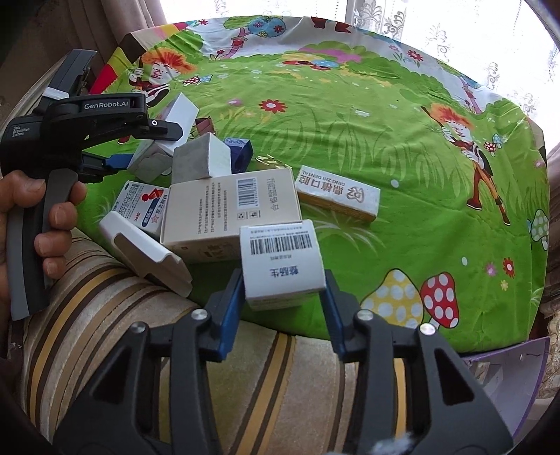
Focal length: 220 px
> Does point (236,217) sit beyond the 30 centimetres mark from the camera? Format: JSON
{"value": false}
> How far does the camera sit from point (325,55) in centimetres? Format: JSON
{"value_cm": 37.4}
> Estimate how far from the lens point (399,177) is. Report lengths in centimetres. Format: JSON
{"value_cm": 21.5}
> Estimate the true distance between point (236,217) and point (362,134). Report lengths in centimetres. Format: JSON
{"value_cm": 20.0}
